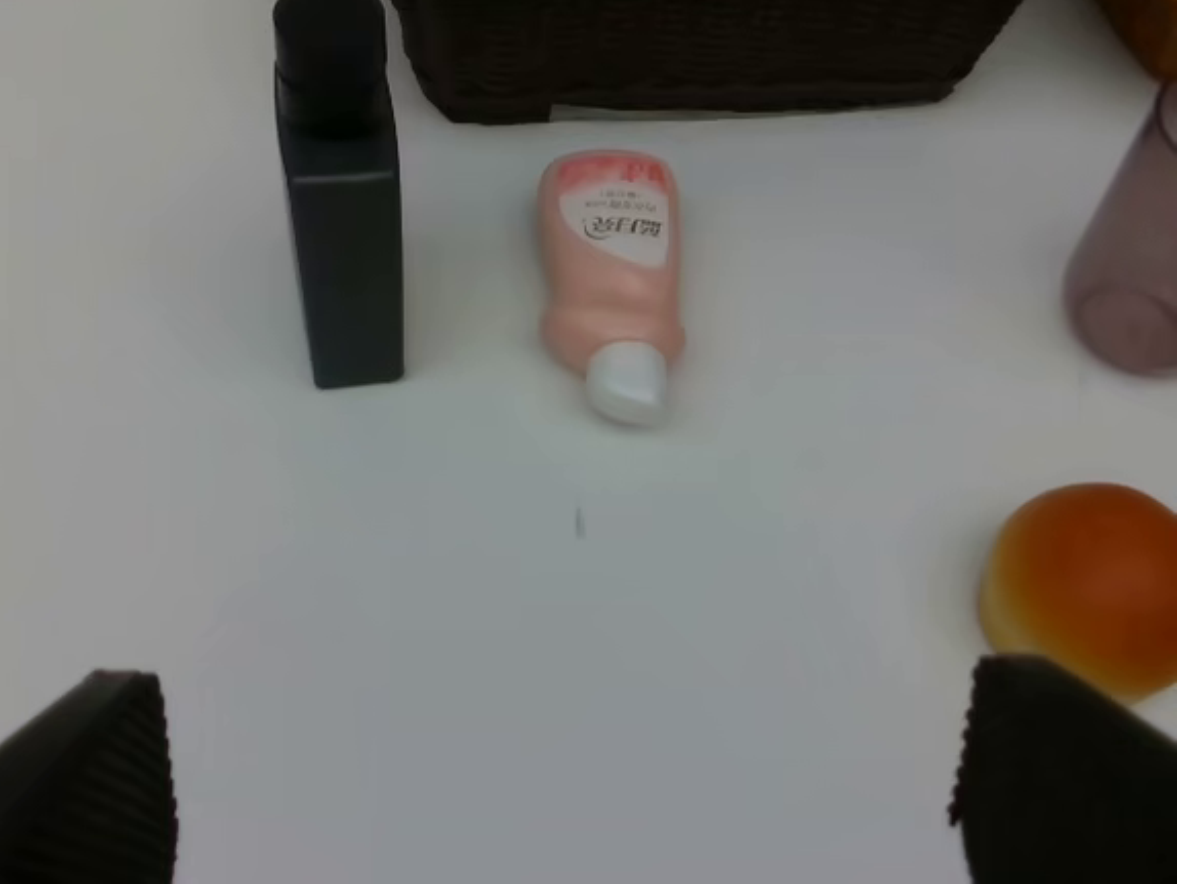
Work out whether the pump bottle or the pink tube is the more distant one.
pink tube
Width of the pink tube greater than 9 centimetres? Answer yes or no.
no
